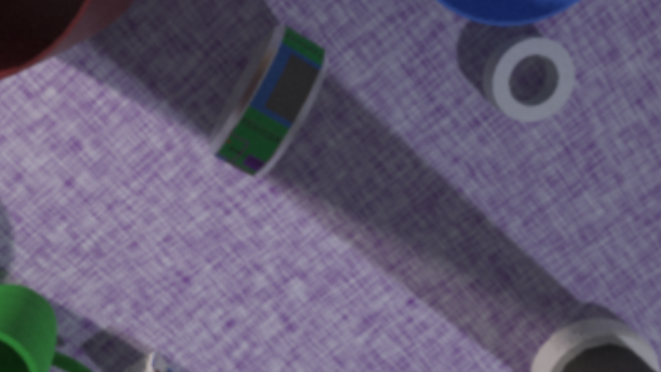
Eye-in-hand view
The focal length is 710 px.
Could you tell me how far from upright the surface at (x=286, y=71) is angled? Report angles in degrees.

57 deg.

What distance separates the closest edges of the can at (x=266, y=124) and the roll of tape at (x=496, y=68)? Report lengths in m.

0.109 m.

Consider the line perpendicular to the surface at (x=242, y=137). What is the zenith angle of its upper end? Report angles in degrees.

26 deg.

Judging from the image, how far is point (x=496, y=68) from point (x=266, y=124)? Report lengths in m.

0.161 m.

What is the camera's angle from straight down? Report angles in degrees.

18 deg.

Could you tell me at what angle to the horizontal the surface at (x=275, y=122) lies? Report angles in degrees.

3 deg.

